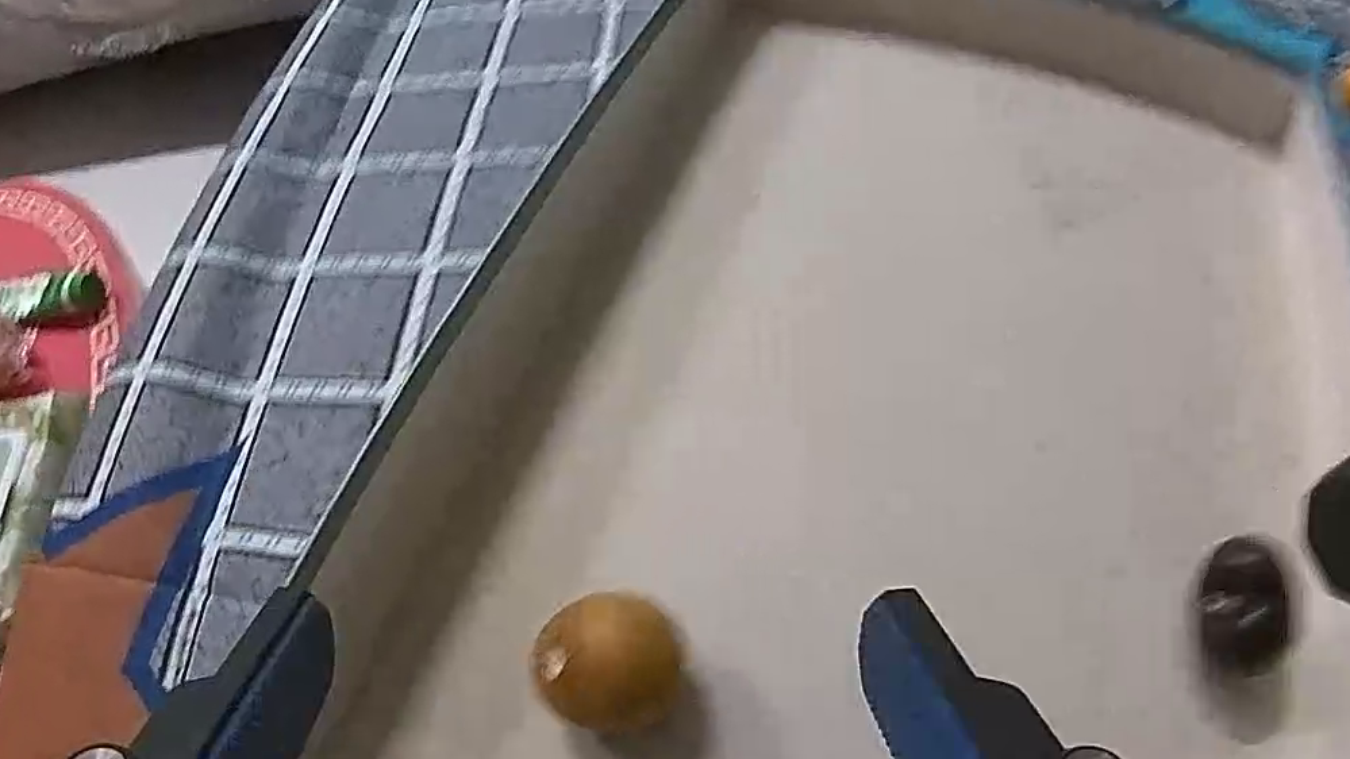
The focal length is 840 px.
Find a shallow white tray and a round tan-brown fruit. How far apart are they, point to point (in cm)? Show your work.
Shallow white tray: pixel (965, 286), depth ≈ 19.3 cm
Round tan-brown fruit: pixel (604, 665), depth ≈ 13.5 cm
Gap across the image ≈ 11.5 cm
Depth gap = 19.3 − 13.5 = 5.8 cm
Total distance = √(gap across the image² + depth gap²) = √(11.5² + 5.8²) = 12.9 cm
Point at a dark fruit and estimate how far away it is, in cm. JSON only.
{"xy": [1243, 597], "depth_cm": 11.9}
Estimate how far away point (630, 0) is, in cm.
29.0
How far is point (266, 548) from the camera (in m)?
0.185
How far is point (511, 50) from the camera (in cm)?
28.1
